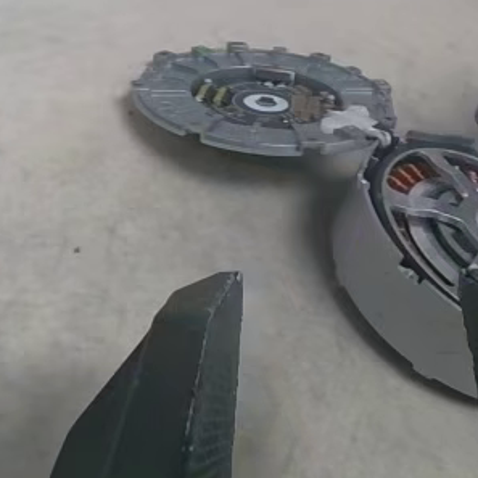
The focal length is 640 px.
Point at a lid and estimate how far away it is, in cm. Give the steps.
Location: (251, 100)
Edges: (134, 85), (393, 115)
Size in the image = √((393 − 134)² + (115 − 85)²) = 261 px
Real size ≈ 8.6 cm
Depth = focal length × real size ÷ size in the image = 640 × 8.6 ÷ 261 = 21.1 cm
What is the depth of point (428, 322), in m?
0.150
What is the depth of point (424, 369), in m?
0.155
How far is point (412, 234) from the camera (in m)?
0.164
